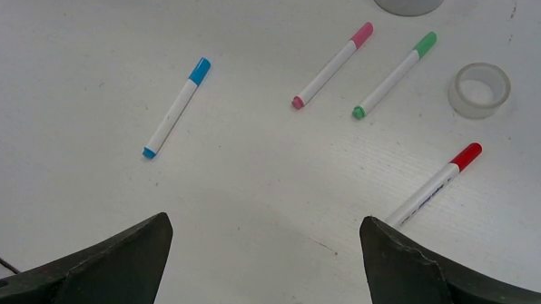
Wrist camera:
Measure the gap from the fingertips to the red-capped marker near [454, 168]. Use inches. Looks like 9.1 inches.
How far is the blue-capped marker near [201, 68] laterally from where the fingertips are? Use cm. From here, 7.9 centimeters left.
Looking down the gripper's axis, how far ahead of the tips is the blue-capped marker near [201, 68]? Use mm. Looks like 254 millimeters.
